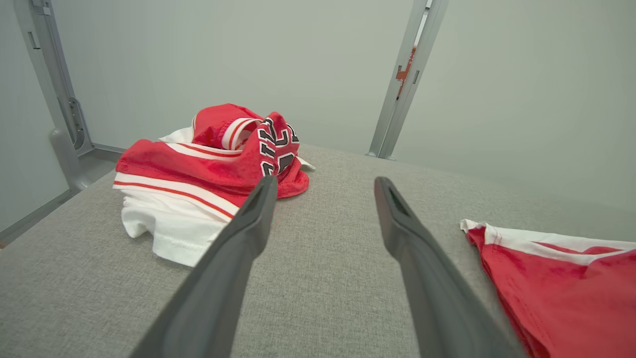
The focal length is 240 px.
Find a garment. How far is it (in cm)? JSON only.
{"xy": [189, 175], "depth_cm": 24.0}
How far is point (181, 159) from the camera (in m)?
0.241
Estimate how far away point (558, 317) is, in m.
0.207
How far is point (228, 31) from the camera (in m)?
0.632
